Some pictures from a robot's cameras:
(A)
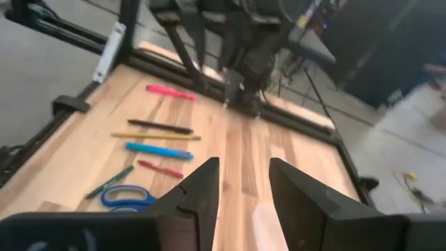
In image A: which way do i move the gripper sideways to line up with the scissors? Left.
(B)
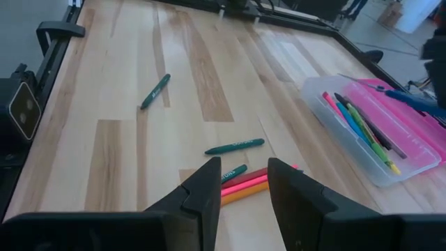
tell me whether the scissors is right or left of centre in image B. Right.
